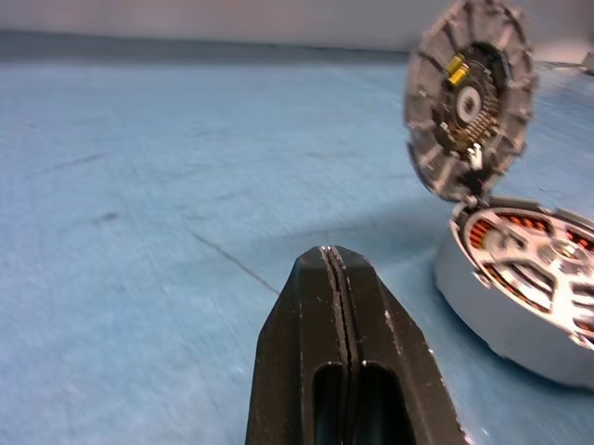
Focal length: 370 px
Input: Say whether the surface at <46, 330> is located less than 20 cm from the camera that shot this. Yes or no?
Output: yes
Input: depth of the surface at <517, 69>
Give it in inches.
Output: Estimated at 7.0 in.
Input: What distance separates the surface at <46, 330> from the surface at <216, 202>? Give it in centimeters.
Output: About 10.6 cm apart.
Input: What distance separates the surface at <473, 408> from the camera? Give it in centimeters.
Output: Close to 12.9 cm.
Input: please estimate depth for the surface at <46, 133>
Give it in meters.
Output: Depth: 0.248 m.
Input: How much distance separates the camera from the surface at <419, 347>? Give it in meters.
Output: Maybe 0.066 m.
